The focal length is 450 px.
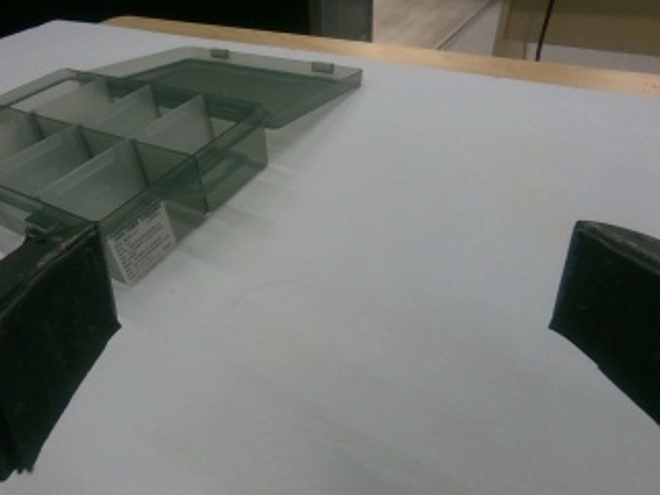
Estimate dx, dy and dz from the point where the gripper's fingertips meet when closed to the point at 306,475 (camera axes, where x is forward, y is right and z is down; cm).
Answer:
(3.8, -1.0, 7.1)

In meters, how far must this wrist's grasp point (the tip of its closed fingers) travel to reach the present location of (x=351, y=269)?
0.111

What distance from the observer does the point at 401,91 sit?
37.5 cm

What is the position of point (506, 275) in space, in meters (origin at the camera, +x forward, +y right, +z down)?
(0.215, 0.082, 0.013)

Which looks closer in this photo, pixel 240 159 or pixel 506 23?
pixel 240 159

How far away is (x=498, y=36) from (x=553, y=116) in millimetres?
1356

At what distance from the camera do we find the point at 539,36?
53.65 inches

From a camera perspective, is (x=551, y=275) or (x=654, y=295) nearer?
(x=654, y=295)

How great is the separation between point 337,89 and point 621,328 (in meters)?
0.329

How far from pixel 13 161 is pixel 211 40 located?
33.6 centimetres

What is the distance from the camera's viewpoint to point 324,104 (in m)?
0.363

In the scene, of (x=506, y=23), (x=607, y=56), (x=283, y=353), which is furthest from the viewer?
(x=506, y=23)

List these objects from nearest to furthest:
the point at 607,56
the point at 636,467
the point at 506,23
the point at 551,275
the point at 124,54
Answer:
the point at 636,467 < the point at 551,275 < the point at 124,54 < the point at 607,56 < the point at 506,23

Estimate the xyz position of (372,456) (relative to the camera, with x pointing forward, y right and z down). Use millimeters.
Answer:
(155, 14, 72)

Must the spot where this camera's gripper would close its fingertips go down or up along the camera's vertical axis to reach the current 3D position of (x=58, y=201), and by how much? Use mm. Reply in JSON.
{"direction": "up", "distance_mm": 30}

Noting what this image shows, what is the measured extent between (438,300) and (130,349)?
5.47 inches

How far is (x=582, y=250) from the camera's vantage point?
3.35 inches

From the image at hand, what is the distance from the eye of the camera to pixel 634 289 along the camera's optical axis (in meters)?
0.076

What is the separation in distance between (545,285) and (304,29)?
5.388ft

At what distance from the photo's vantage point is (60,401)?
0.070 meters

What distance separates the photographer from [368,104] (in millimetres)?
361

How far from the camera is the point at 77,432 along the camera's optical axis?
0.164 metres

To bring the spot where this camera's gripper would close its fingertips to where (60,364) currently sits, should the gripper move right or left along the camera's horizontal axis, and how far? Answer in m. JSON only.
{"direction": "left", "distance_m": 0.045}

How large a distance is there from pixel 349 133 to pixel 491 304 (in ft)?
0.571

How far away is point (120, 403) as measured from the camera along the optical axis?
0.173 m

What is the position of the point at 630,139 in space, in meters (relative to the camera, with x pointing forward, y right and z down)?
(0.299, 0.192, -0.070)
